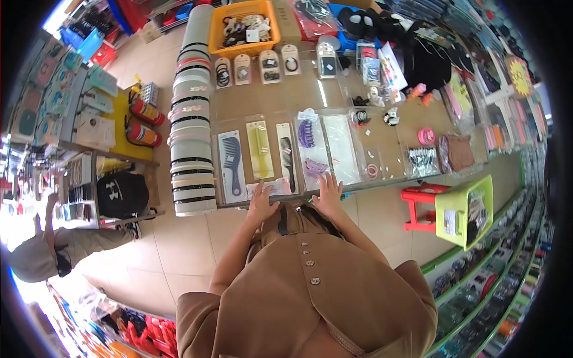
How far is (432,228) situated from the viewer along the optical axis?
3.743 ft

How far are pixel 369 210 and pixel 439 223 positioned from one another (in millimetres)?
615

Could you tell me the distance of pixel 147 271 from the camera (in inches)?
50.30

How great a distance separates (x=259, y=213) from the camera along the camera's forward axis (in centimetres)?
48.3

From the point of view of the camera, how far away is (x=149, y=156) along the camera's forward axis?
1.285m

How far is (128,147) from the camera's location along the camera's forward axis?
3.110ft

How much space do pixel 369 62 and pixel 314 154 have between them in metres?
0.509

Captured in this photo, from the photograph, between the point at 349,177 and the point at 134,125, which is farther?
the point at 134,125

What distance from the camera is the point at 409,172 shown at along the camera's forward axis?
63.9cm

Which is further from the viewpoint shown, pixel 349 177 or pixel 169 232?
pixel 169 232

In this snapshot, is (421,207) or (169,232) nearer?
(169,232)

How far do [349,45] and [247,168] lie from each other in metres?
0.679

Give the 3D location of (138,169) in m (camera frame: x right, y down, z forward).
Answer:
(-1.067, -0.074, 1.097)

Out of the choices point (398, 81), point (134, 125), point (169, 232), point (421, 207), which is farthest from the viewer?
point (421, 207)

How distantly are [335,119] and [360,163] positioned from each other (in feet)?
0.621

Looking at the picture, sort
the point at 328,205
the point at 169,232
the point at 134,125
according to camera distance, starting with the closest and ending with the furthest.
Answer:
the point at 328,205, the point at 134,125, the point at 169,232

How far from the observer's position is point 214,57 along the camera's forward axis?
2.001ft

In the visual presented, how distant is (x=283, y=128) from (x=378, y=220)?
1216mm

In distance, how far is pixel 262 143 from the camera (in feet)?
2.099

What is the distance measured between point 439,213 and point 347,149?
872mm

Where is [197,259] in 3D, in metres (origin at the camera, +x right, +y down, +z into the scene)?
(-0.679, 0.671, 1.329)

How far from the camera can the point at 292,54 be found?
0.616 meters

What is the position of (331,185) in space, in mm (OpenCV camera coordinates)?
(159, 17, 540)
